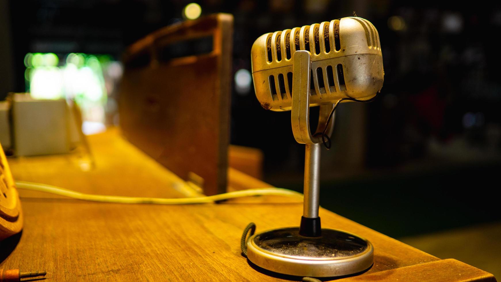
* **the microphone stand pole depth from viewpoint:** 20.6 in.
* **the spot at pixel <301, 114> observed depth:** 20.3 in.
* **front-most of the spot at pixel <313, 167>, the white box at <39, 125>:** The spot at pixel <313, 167>.
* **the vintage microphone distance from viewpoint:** 20.2 in.
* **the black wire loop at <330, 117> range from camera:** 21.3 in.
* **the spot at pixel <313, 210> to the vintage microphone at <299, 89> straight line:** 4.6 in.
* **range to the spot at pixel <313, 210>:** 21.3 in.
